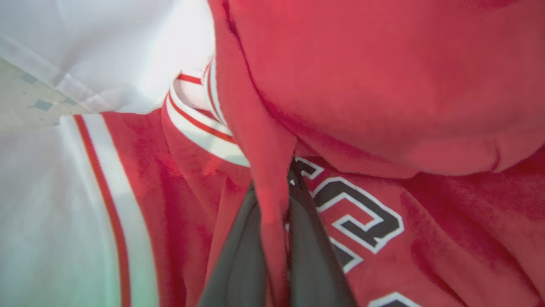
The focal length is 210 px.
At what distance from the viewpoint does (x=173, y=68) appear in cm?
13.2

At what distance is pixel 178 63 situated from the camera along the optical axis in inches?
5.17

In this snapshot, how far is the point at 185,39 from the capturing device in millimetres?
126
